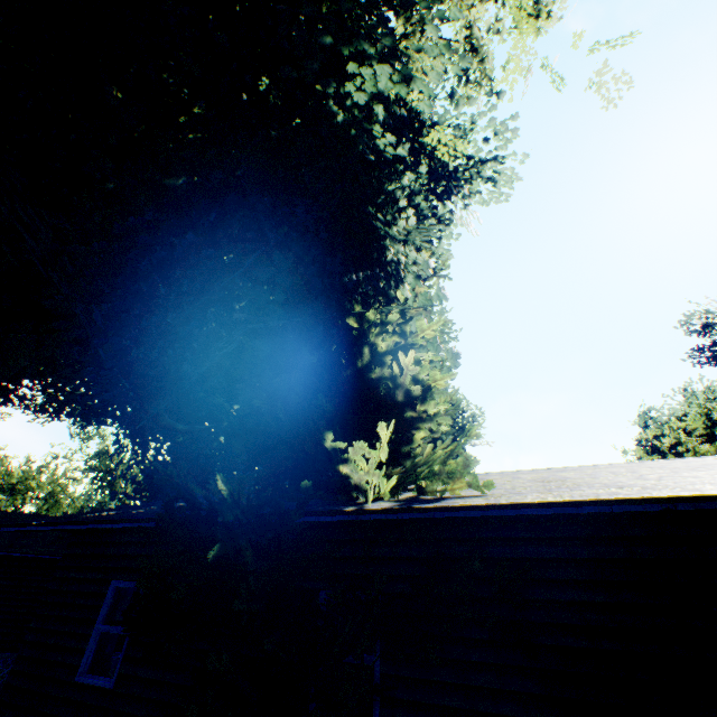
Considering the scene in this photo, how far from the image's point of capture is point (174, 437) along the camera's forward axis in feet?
33.7

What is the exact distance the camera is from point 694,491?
3.78 meters

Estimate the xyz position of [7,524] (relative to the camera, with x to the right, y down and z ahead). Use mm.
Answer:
(-7730, 3662, 7891)

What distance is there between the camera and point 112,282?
5711 millimetres

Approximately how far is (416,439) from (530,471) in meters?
4.35

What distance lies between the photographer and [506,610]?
472cm

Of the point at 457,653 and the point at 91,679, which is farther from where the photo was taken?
the point at 91,679

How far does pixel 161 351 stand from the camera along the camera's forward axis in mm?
7008

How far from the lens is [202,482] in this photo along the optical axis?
18.3 metres

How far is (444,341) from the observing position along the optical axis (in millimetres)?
18156

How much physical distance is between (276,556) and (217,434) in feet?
19.6

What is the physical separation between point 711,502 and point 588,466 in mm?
6347

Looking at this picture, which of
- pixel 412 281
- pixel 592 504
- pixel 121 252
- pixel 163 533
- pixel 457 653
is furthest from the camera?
pixel 412 281

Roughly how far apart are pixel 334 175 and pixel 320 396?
14.7 feet

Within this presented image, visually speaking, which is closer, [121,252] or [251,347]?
[121,252]

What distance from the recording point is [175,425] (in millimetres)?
6945

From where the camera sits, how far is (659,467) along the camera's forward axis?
7.02 metres

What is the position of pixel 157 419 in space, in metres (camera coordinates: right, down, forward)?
(-3.89, 1.18, 6.94)

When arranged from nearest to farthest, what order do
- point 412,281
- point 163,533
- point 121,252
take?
point 163,533 < point 121,252 < point 412,281

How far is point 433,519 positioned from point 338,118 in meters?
7.08

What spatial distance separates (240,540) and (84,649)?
558cm

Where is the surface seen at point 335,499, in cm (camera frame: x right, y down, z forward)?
(-41, 249, 636)
